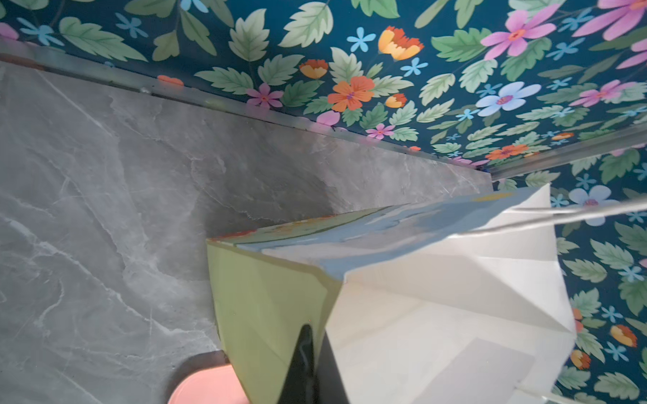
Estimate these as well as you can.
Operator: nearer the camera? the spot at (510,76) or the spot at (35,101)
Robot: the spot at (35,101)
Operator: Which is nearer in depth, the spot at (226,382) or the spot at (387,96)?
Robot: the spot at (226,382)
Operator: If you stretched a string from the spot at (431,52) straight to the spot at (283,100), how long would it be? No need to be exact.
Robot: 22 cm
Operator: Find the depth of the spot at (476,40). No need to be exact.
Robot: 31 cm
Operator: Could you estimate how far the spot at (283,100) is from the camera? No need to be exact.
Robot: 39 cm
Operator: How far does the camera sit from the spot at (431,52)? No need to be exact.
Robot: 32 cm
